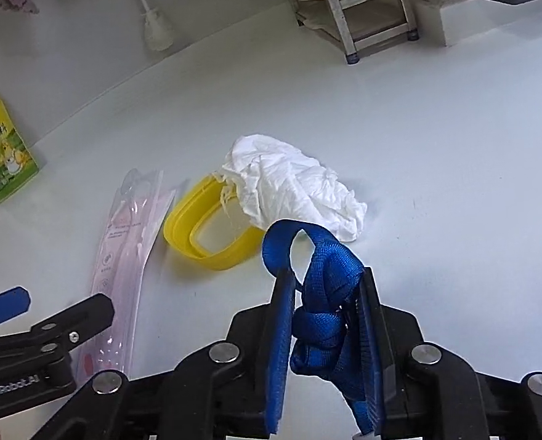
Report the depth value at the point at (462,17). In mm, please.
About 280mm from the camera.
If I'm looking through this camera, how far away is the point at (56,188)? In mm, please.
The point at (56,188) sits about 454mm away.
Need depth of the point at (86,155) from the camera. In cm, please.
Estimated at 48.8cm.
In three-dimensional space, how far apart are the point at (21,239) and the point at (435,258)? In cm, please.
~45.3cm
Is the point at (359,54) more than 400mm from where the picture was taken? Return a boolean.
False
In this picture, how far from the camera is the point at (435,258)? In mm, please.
Maybe 165mm.
